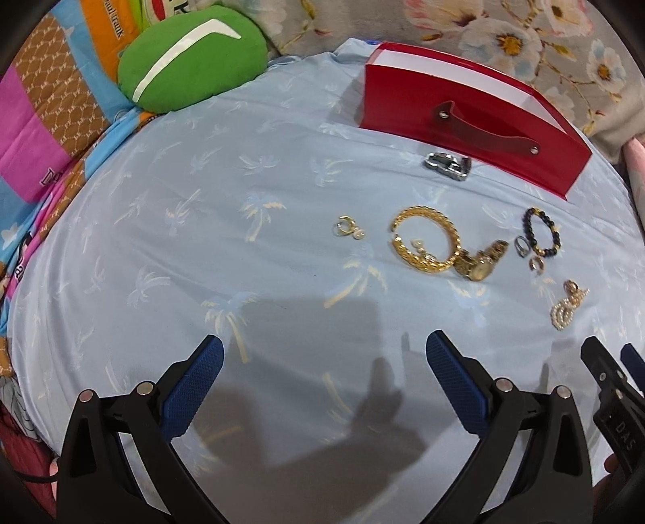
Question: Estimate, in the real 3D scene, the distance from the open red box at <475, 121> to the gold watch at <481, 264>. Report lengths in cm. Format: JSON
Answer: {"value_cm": 18.1}

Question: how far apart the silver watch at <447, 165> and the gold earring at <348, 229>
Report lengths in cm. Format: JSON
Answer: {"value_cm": 14.6}

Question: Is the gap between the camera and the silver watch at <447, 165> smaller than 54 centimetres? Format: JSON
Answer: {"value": true}

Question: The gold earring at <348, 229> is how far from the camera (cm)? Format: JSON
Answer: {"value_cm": 19.1}

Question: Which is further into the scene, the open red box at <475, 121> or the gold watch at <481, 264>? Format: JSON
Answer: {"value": "open red box"}

